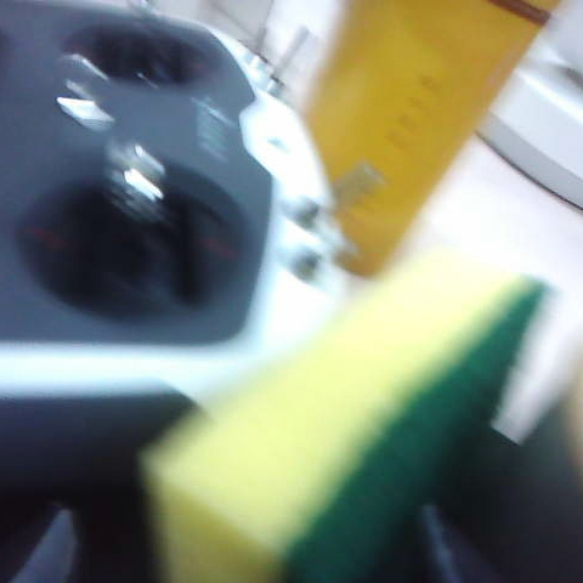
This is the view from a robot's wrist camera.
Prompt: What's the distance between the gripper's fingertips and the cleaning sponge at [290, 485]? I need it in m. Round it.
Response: 0.02

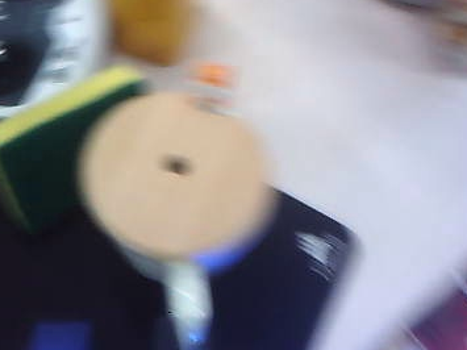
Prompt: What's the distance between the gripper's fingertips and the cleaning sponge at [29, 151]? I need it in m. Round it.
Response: 0.27

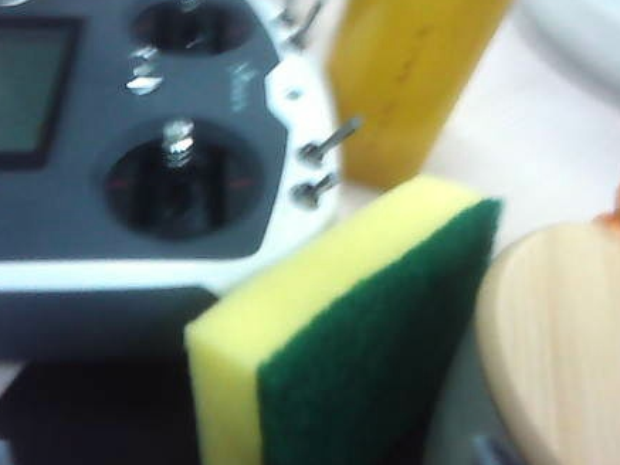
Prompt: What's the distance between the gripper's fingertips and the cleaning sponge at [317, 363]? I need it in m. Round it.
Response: 0.06

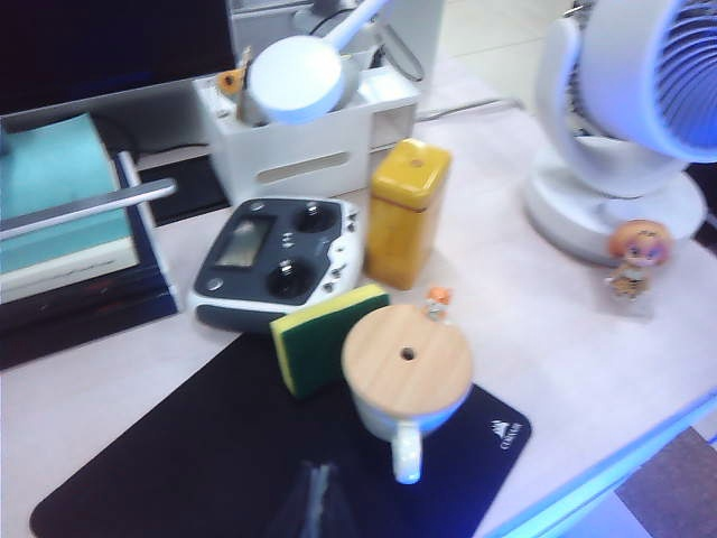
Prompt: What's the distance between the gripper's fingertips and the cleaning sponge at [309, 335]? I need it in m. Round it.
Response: 0.34

